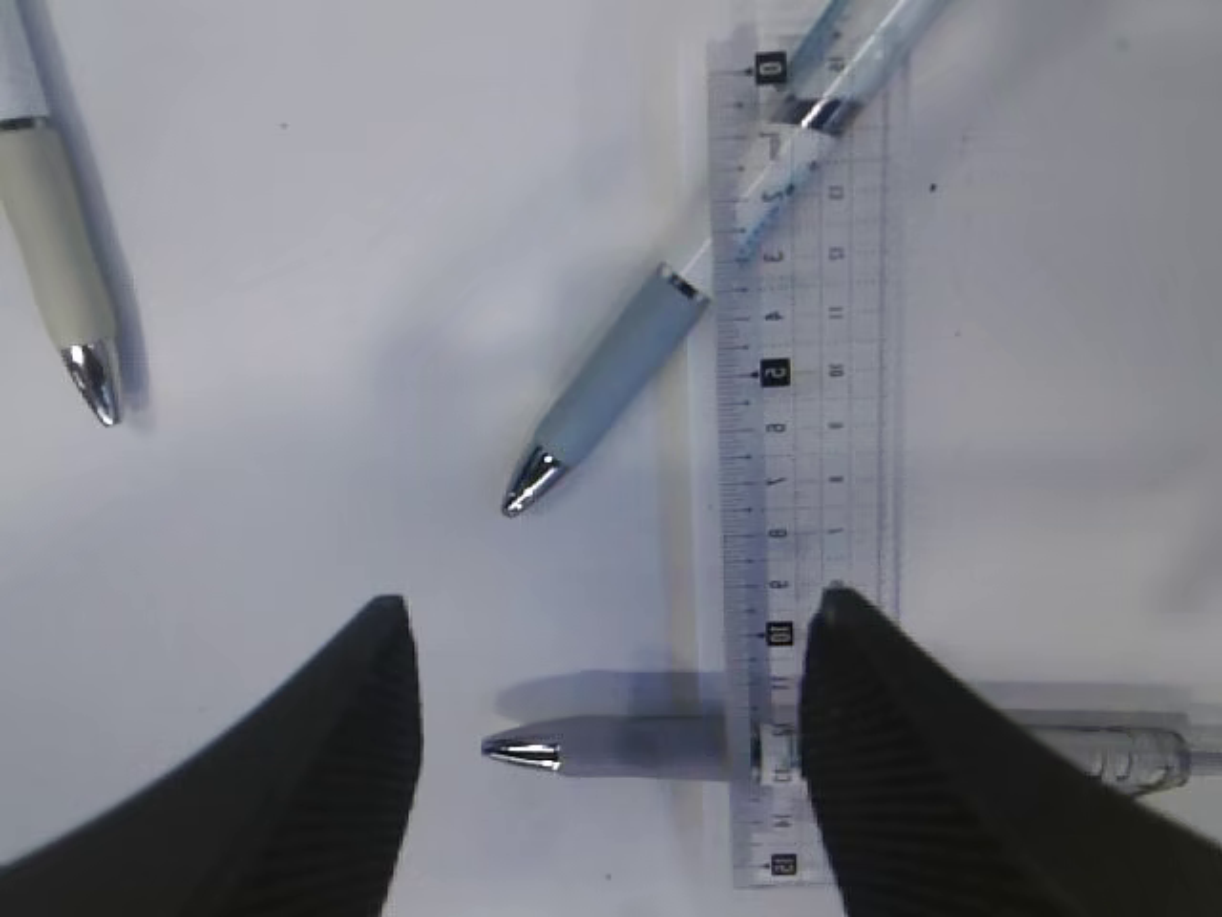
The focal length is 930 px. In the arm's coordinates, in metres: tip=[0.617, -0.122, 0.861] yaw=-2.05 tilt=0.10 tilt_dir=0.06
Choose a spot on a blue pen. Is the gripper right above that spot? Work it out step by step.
Blue pen: at (623, 373)
Spot straight below the gripper: (617, 443)
Error right in the picture ≈ 0.001 m
Error up in the picture ≈ 0.016 m
Picture right, in the arm's axes = (cos(yaw), sin(yaw)) = (cos(-2.05), sin(-2.05)) = (-0.461, -0.887)
Picture up, in the arm's axes = (-sin(yaw), cos(yaw)) = (0.887, -0.461)
Move = error right × picture right + error up × picture up = 0.001 × (-0.461, -0.887) + 0.016 × (0.887, -0.461) = (0.014, -0.008) m
New position = tip + move = (0.617, -0.122) + (0.014, -0.008) = (0.631, -0.130) m
Distance to move = √(0.014² + (-0.008)²) = 0.016 m
Lined up (within 0.02 m)? 0.016 < 0.02, so yes
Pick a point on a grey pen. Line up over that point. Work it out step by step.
Grey pen: at (642, 746)
Spot straight below the gripper: (617, 443)
Error right in the picture ≈ 0.005 m
Error up in the picture ≈ -0.059 m
Picture right, in the arm's axes = (cos(yaw), sin(yaw)) = (cos(-2.05), sin(-2.05)) = (-0.461, -0.887)
Picture up, in the arm's axes = (-sin(yaw), cos(yaw)) = (0.887, -0.461)
Move = error right × picture right + error up × picture up = 0.005 × (-0.461, -0.887) + (-0.059) × (0.887, -0.461) = (-0.055, 0.023) m
New position = tip + move = (0.617, -0.122) + (-0.055, 0.023) = (0.562, -0.099) m
Distance to move = √((-0.055)² + 0.023²) = 0.060 m
Lined up before moving (within 0.02 m)? 0.060 ≥ 0.02, so no
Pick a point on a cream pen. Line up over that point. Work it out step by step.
Cream pen: at (56, 228)
Spot straight below the gripper: (617, 443)
Error right in the picture ≈ -0.100 m
Error up in the picture ≈ 0.040 m
Picture right, in the arm's axes = (cos(yaw), sin(yaw)) = (cos(-2.05), sin(-2.05)) = (-0.461, -0.887)
Picture up, in the arm's axes = (-sin(yaw), cos(yaw)) = (0.887, -0.461)
Move = error right × picture right + error up × picture up = -0.100 × (-0.461, -0.887) + 0.040 × (0.887, -0.461) = (0.082, 0.070) m
New position = tip + move = (0.617, -0.122) + (0.082, 0.070) = (0.699, -0.052) m
Distance to move = √(0.082² + 0.070²) = 0.108 m
Lined up before moving (within 0.02 m)? 0.108 ≥ 0.02, so no
